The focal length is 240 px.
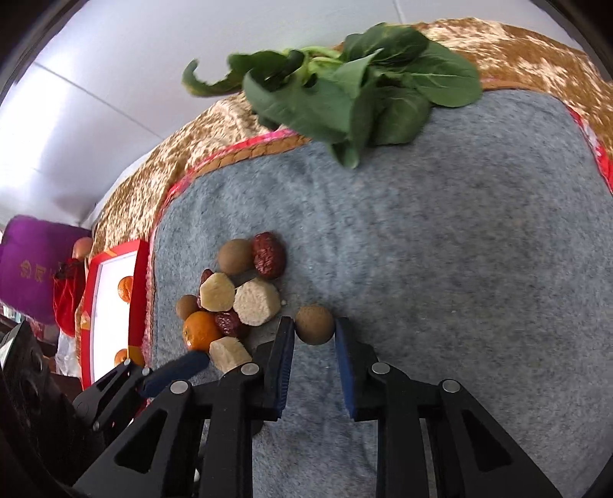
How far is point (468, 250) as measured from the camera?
0.322ft

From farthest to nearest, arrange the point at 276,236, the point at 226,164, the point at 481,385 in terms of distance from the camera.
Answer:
the point at 226,164 > the point at 276,236 > the point at 481,385

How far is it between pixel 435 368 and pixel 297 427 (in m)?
0.083

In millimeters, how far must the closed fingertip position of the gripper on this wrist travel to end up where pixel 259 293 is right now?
39

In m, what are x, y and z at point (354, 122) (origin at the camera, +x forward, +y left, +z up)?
(0.092, -0.019, 0.064)

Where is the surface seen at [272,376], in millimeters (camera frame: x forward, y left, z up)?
(77, 15, -41)

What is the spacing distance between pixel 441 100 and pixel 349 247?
0.111m

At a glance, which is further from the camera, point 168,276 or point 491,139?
point 168,276

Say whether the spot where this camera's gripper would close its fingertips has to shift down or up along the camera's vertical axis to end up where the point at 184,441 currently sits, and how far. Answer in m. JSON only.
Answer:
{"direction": "down", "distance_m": 0.016}

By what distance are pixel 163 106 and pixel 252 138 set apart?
0.218 m

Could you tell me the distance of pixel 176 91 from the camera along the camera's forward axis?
8.48 inches

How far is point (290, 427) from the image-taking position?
0.113m

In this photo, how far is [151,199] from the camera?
24.9cm

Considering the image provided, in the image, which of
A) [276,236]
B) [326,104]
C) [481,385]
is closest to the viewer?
[481,385]

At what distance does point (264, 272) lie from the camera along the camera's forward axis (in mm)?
142

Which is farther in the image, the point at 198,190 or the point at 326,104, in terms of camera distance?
the point at 198,190

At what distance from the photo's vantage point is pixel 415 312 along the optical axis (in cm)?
10.8

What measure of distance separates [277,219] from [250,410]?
0.386 feet

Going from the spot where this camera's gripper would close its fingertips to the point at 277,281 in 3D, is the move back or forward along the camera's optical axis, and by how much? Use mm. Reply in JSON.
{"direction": "forward", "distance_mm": 20}

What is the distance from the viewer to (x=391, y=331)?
0.366 feet

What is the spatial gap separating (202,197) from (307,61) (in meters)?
0.148

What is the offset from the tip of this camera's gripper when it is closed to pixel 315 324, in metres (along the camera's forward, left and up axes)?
(-0.014, 0.000, 0.006)

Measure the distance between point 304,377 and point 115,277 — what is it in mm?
338

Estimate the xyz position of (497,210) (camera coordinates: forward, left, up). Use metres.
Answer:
(0.090, -0.093, 0.026)

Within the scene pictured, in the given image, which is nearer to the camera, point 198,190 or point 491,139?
point 491,139

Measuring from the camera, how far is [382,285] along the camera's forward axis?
0.386ft

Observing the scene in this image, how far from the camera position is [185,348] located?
0.175 m
